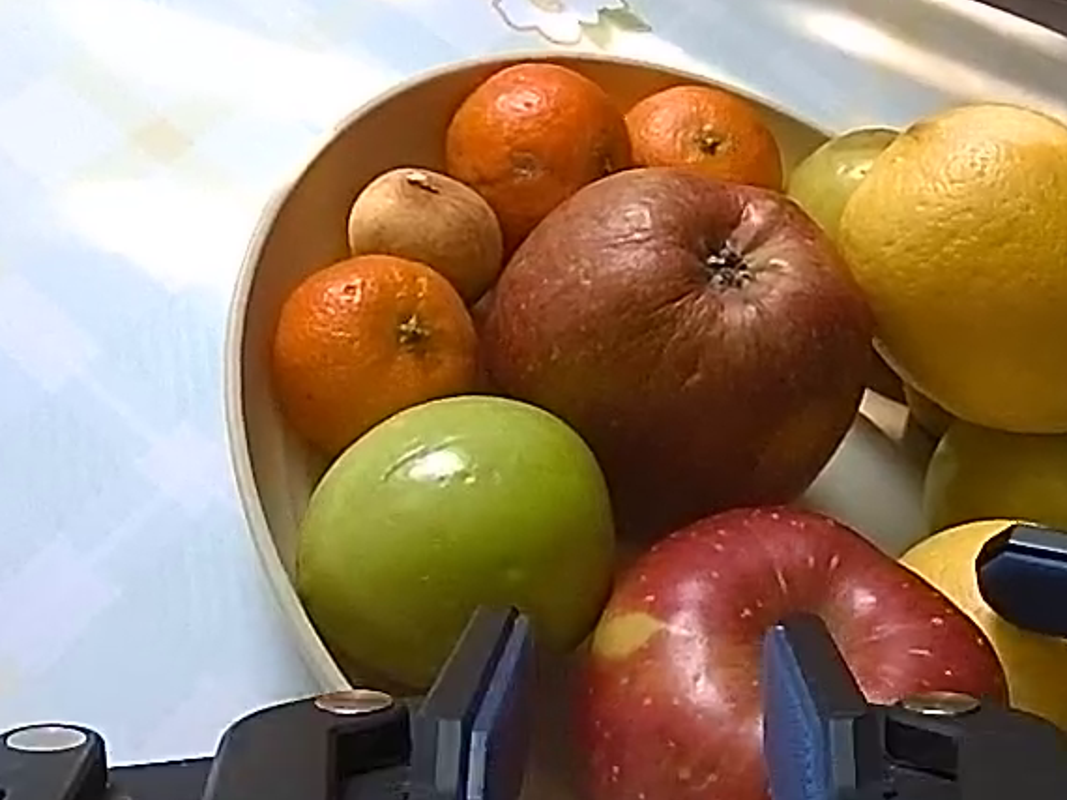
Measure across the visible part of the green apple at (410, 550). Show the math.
True span ≈ 4.9 cm
Edges: (294, 584), (607, 494)
Span in pixels = √((607 − 294)² + (584 − 494)²) = 326 px
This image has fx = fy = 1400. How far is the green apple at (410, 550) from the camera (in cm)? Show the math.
Depth = focal length × true span / span in pixels = 1400 × 4.9 / 326 = 21.0 cm
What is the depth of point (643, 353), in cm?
22.6
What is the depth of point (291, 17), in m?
0.31
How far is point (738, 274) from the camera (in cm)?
23.4
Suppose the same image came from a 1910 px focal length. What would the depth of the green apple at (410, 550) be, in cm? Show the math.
Depth = focal length × true span / span in pixels = 1910 × 4.9 / 326 = 28.7 cm
